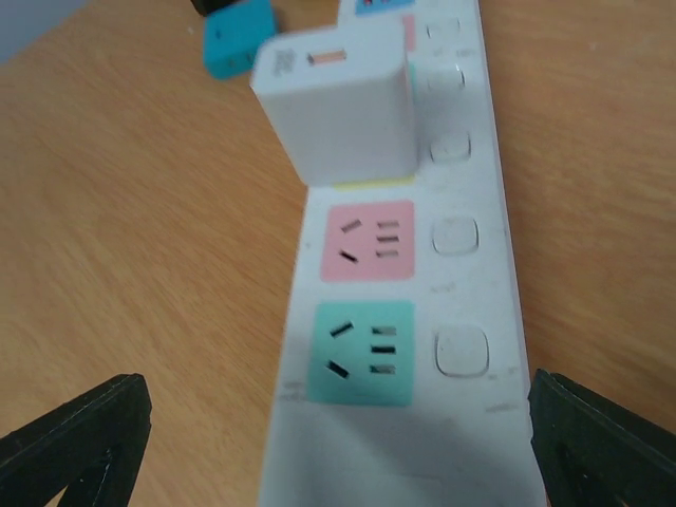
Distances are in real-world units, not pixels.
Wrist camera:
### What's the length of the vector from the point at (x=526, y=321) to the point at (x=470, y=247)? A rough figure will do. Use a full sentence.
The 3D distance between the point at (x=526, y=321) and the point at (x=470, y=247) comes to 4 cm.

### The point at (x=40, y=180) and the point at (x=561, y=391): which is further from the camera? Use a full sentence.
Between the point at (x=40, y=180) and the point at (x=561, y=391), the more distant from the lens is the point at (x=40, y=180).

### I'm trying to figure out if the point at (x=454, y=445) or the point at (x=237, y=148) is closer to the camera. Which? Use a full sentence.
In this photo, of the point at (x=454, y=445) and the point at (x=237, y=148), the one closer to the camera is the point at (x=454, y=445).

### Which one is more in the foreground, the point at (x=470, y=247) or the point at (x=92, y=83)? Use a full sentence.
Out of the point at (x=470, y=247) and the point at (x=92, y=83), closest to the camera is the point at (x=470, y=247).

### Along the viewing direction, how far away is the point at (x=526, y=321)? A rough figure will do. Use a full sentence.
Seen from the camera, the point at (x=526, y=321) lies at a depth of 15 cm.

